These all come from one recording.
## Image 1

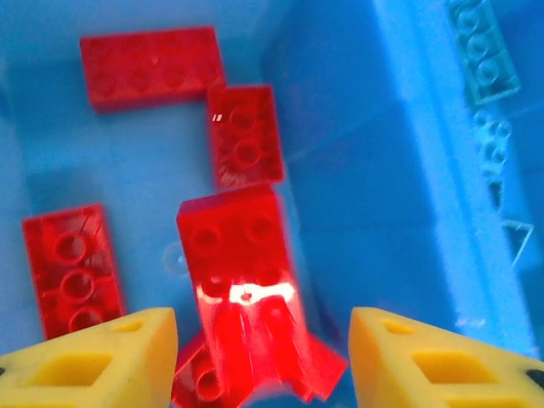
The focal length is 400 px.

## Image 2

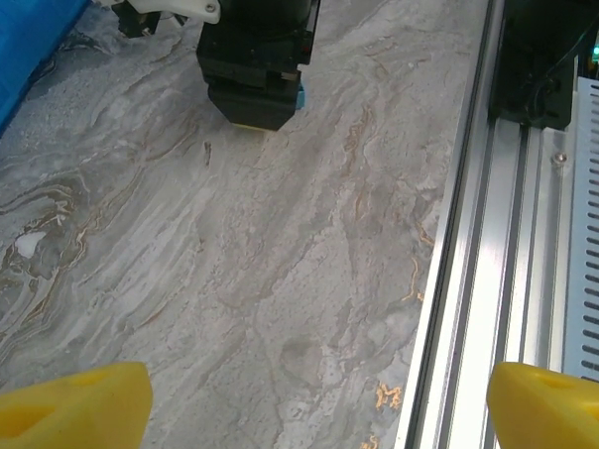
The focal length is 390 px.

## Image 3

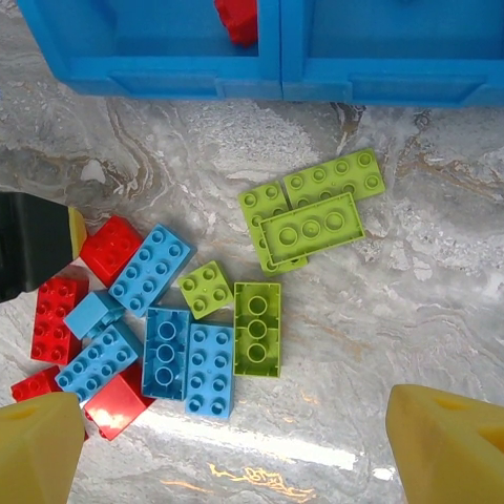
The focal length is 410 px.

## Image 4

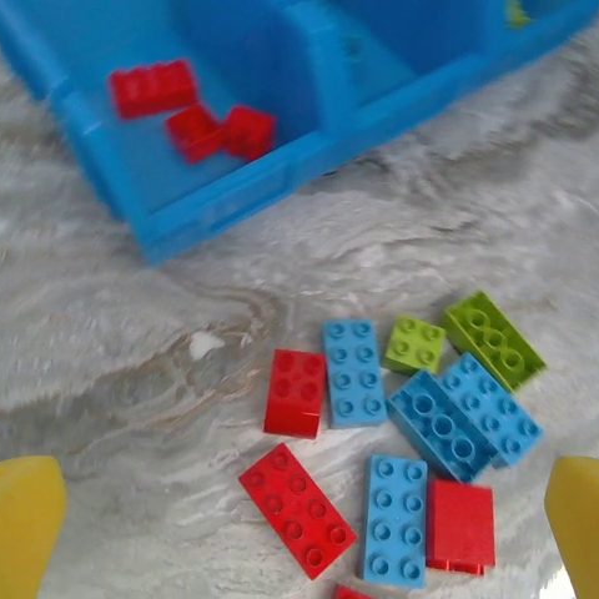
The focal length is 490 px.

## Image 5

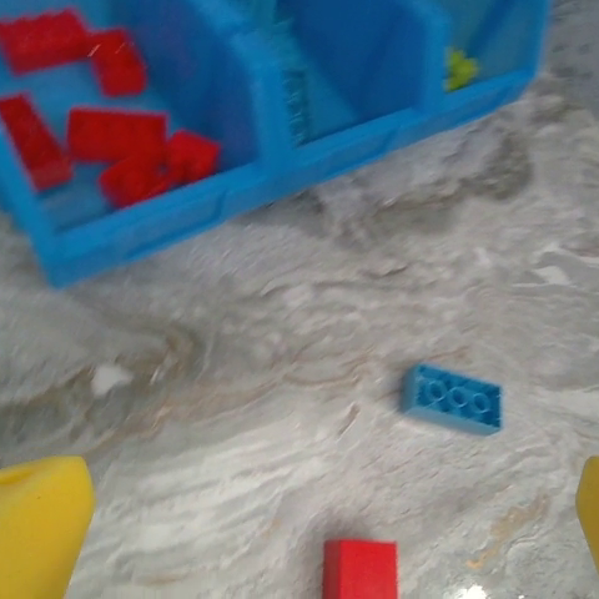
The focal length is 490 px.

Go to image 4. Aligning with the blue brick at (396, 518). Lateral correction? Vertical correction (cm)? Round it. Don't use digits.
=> five centimetres right, fourteen centimetres down
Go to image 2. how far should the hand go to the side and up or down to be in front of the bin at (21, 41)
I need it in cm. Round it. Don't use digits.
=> twenty-three centimetres left, eight centimetres up
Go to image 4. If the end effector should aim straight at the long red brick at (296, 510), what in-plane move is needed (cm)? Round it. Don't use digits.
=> zero centimetres left, fourteen centimetres down
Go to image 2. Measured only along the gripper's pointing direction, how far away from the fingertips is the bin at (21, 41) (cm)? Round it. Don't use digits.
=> twenty-six centimetres
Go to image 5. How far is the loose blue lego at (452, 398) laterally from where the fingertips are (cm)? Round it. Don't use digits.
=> eight centimetres right
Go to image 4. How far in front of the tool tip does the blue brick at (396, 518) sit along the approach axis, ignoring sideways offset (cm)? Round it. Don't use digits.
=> eleven centimetres
